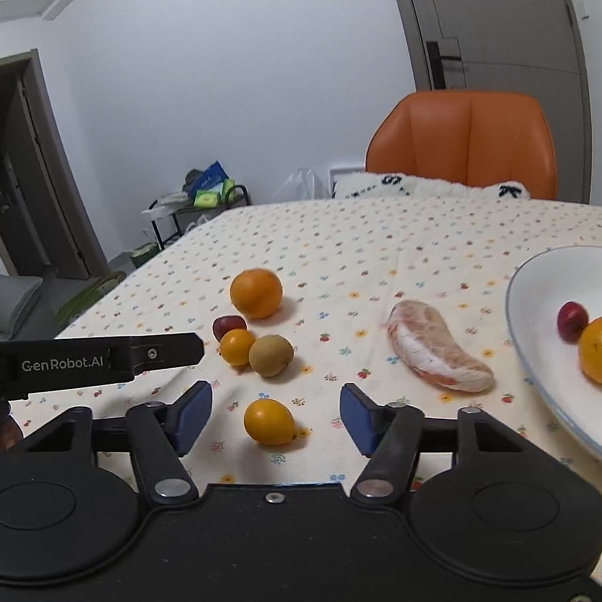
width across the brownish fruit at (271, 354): 24 mm
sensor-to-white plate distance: 138 mm
